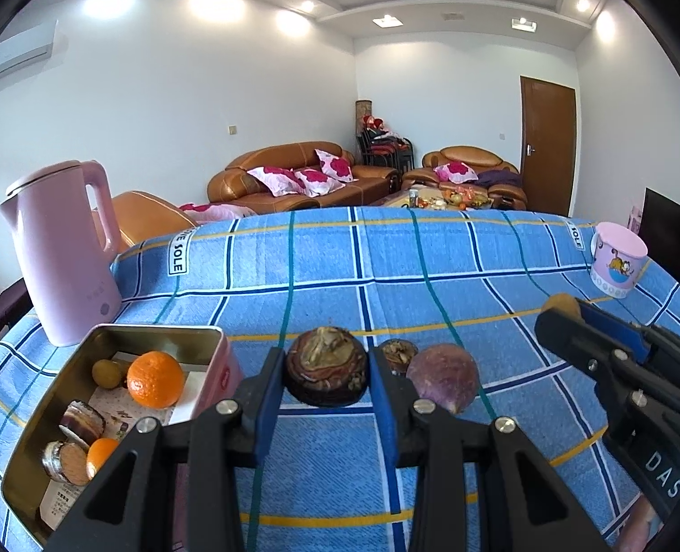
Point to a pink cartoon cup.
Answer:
(618, 259)

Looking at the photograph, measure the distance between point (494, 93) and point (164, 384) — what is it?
4418mm

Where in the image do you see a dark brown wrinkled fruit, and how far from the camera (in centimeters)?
(326, 372), 10.1 centimeters

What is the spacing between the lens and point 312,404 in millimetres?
101

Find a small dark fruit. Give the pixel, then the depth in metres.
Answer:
[398, 357], 0.186 metres

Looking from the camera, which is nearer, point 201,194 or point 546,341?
point 546,341

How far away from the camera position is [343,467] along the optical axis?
0.430ft

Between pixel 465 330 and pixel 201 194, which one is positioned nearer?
pixel 465 330

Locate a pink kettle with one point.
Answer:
(62,257)

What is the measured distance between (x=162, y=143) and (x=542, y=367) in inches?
97.32

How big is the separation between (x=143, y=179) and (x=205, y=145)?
659mm

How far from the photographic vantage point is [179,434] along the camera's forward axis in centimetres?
6.2

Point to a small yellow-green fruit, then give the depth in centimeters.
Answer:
(106, 372), 15.9 centimeters

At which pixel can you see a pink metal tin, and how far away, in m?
(109, 333), 0.181 m

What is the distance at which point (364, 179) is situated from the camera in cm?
297.8

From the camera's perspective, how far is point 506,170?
2.786m

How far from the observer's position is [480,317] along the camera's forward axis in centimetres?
24.5

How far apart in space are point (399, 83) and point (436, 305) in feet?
14.376

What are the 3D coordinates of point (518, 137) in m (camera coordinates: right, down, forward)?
(2.531, -1.966, 2.900)

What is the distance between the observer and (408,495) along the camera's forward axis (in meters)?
0.111

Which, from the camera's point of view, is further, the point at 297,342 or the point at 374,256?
the point at 374,256

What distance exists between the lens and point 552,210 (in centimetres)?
303.9

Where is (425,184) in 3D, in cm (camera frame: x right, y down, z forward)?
(99.7, -107.1, 297.6)
